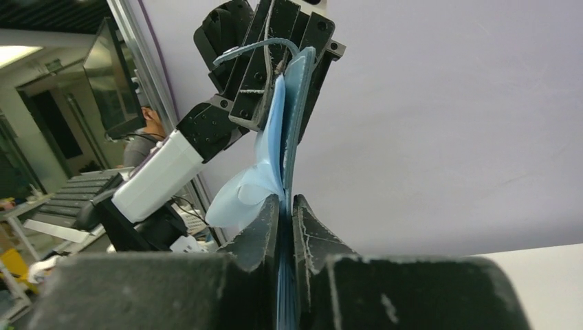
[INFO] depth of pixel (536, 270): 56.2 centimeters.
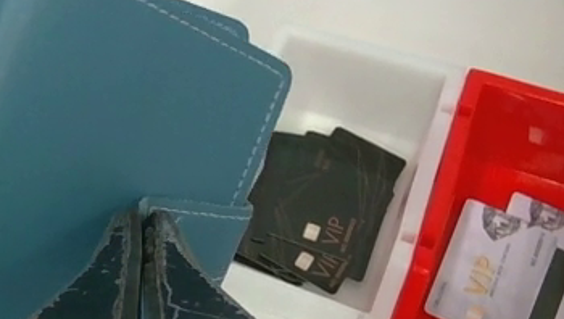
[INFO] depth of pixel (513, 255): 46.2 centimeters.
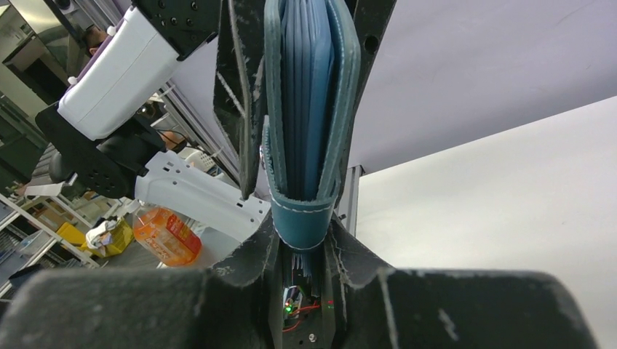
[INFO] depth of pixel (308, 65): 7.4 centimeters.
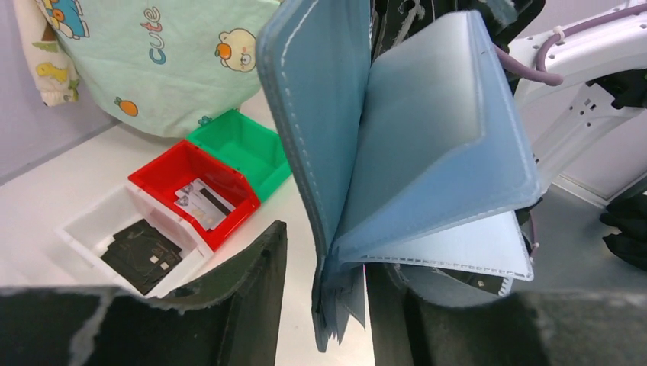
[INFO] depth of pixel (458, 140): 9.3 centimeters.
